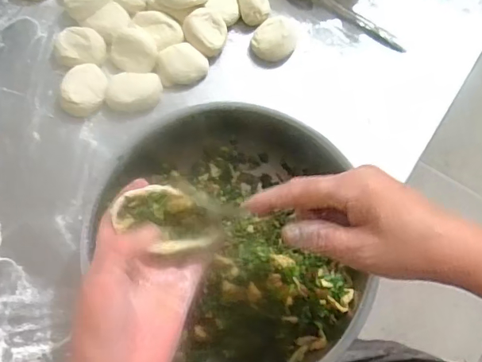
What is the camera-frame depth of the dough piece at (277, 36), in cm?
54.5
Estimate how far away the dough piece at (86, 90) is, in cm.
52.5
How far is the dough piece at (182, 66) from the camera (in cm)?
53.9
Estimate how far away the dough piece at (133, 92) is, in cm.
52.6
